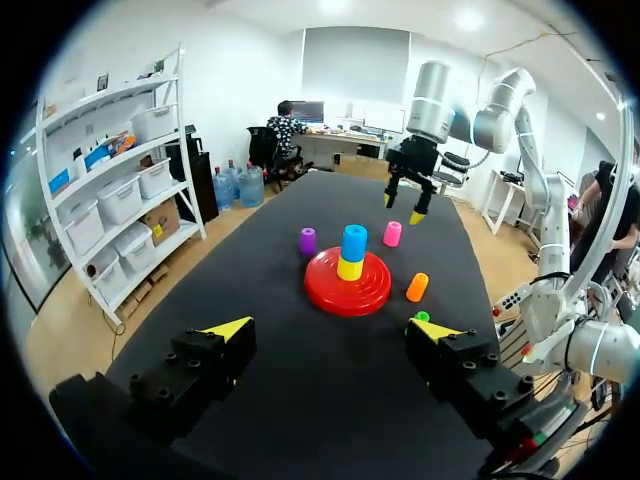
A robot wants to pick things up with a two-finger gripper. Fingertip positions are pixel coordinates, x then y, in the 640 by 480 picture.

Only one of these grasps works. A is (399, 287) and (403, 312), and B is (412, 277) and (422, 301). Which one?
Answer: B

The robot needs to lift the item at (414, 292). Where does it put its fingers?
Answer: [[405, 283], [427, 294]]

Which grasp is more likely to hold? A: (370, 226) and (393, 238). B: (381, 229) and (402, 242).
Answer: B

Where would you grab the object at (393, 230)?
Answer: [[381, 232], [403, 238]]

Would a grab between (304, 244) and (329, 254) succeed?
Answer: No

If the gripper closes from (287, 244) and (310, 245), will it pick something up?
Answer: No

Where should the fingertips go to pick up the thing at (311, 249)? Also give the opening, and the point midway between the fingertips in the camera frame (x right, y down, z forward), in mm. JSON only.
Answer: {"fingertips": [[296, 243], [319, 243]], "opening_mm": 52, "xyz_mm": [-50, -2, 477]}

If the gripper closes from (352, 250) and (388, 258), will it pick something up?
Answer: No

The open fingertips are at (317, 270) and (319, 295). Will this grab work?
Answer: No

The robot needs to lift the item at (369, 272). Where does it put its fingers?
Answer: [[336, 241], [370, 247]]

